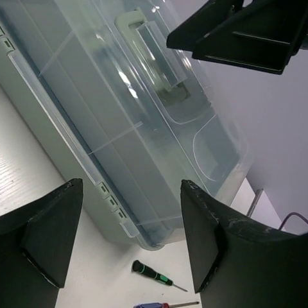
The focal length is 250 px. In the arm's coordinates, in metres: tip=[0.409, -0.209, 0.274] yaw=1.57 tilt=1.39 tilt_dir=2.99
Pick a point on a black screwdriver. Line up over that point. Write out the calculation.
Black screwdriver: at (154, 274)
Where the gripper would land: (10, 235)
Error right in the image ≈ 0.251 m
Error up in the image ≈ -0.043 m
Image right, in the arm's axes = (cos(yaw), sin(yaw)) = (cos(1.57), sin(1.57)) = (0.001, 1.000)
Image up, in the arm's axes = (-sin(yaw), cos(yaw)) = (-1.000, 0.001)
Move = error right * image right + error up * image up = 0.251 * (0.001, 1.000) + (-0.043) * (-1.000, 0.001) = (0.043, 0.251) m
Goal = tip + move = (0.409, -0.209) + (0.043, 0.251) = (0.452, 0.042) m
Distance to move = sqrt(0.043^2 + 0.251^2) = 0.255 m
Lined up before the move (within 0.02 m)? 0.255 >= 0.02, so no
